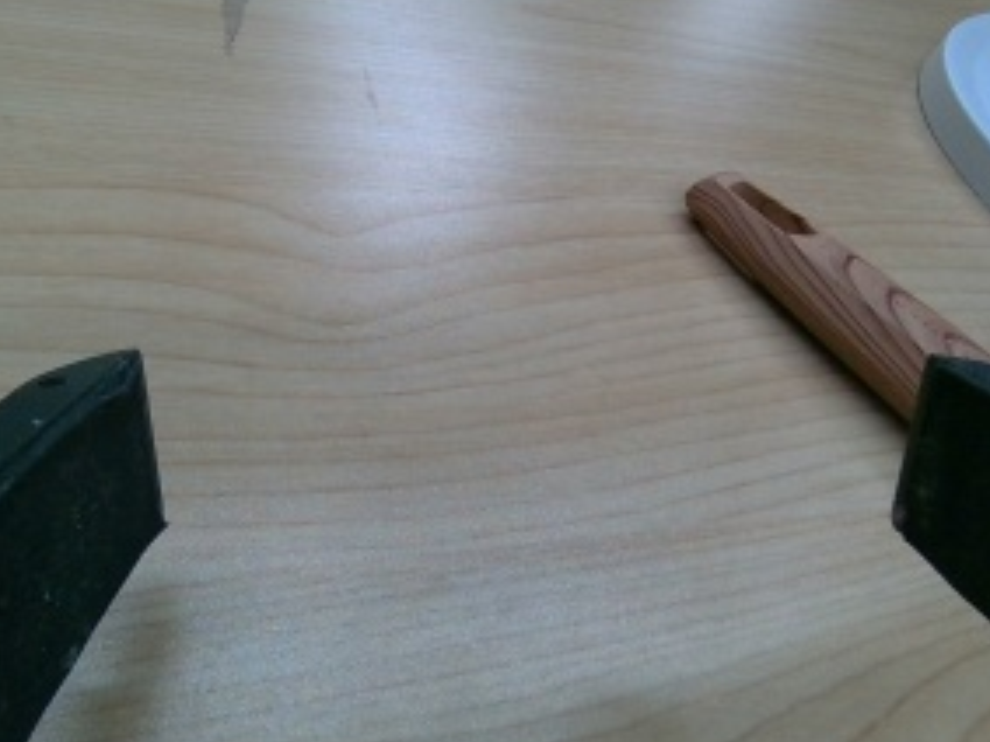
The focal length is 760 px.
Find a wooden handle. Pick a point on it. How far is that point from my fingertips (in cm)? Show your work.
Where the fingertips would meet: at (516, 381), depth ≈ 11.2 cm
Wooden handle: at (876, 327), depth ≈ 15.8 cm
Forward = object depth - fingertip depth = 15.8 - 11.2 = 4.6 cm
Right of the fingertips ≈ 7.9 cm
Down from the fingertips ≈ -1.0 cm
Straight-line distance = √(forward² + right² + down²) = √(4.6² + 7.9² + (-1.0)²) = 9.2 cm
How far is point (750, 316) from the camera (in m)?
0.172
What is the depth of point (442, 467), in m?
0.130
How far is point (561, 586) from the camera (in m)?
0.122
